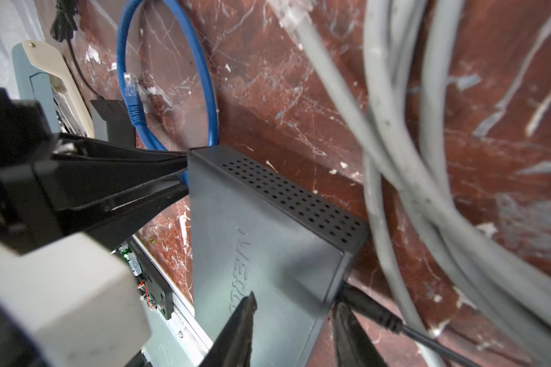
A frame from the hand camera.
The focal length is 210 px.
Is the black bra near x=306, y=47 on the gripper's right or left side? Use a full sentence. I don't see any black bra in this image.
Is there a black power lead in this image? (yes/no) yes
